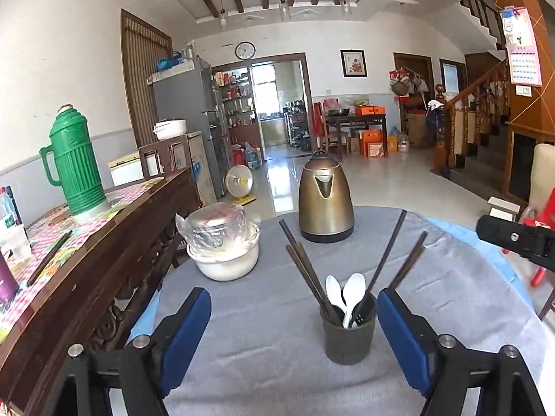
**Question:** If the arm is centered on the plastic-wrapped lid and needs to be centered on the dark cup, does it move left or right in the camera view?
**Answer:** right

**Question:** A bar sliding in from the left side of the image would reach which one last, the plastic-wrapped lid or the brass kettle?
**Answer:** the brass kettle

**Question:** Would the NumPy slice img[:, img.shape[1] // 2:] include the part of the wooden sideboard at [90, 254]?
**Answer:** no

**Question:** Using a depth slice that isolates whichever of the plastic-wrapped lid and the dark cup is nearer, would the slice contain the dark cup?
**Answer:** yes

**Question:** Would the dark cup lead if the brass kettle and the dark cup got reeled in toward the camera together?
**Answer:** yes

